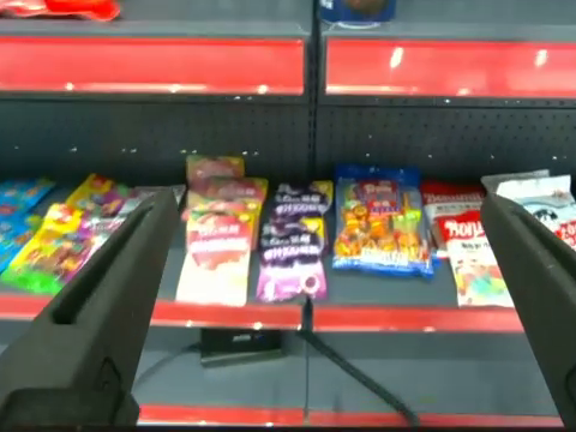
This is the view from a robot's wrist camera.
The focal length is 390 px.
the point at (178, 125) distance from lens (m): 0.703
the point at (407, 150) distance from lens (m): 0.722
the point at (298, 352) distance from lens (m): 0.922
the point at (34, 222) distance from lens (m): 0.718
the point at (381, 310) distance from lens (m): 0.590
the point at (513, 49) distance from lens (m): 0.297
